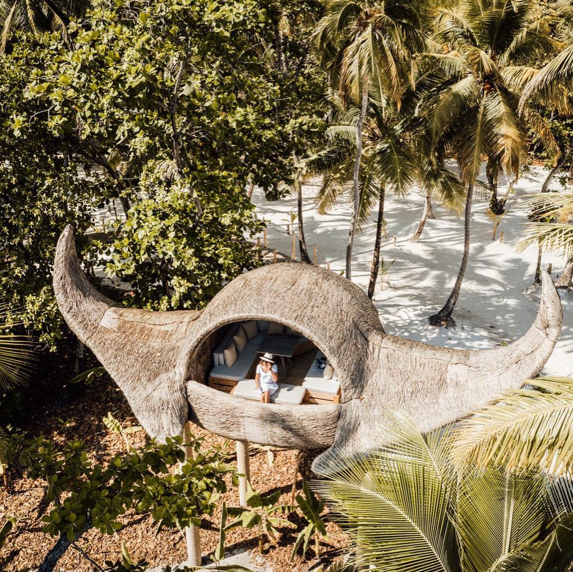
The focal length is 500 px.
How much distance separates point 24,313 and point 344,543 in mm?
7573

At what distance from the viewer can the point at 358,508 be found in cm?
497

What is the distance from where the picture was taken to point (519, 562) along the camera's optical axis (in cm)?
450

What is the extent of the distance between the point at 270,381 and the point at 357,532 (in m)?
2.83

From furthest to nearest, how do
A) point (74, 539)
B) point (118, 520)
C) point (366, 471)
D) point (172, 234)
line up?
point (118, 520)
point (172, 234)
point (366, 471)
point (74, 539)

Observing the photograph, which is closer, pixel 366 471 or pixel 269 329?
pixel 366 471

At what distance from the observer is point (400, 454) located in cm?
545

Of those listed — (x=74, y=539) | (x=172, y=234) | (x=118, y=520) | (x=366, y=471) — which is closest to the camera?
(x=74, y=539)

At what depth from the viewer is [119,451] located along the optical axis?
11203 mm

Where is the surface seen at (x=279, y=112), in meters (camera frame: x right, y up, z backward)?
(-0.19, 4.43, -12.80)

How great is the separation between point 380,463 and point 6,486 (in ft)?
28.0

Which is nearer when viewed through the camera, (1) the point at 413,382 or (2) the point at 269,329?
(1) the point at 413,382

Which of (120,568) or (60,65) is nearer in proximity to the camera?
(120,568)

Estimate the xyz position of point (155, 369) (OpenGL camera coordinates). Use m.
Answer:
(-1.93, -1.22, -7.38)

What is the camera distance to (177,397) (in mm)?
7152

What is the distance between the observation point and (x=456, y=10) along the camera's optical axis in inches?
602

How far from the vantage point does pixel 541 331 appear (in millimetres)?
5754

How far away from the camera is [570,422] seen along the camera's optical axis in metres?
4.77

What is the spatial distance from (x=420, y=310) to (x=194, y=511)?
13.5 metres

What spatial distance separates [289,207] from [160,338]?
66.0 feet

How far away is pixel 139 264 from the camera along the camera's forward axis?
10.1 metres

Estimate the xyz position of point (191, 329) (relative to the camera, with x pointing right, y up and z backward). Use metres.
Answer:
(-1.35, -0.62, -7.15)

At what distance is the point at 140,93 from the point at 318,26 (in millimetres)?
6467
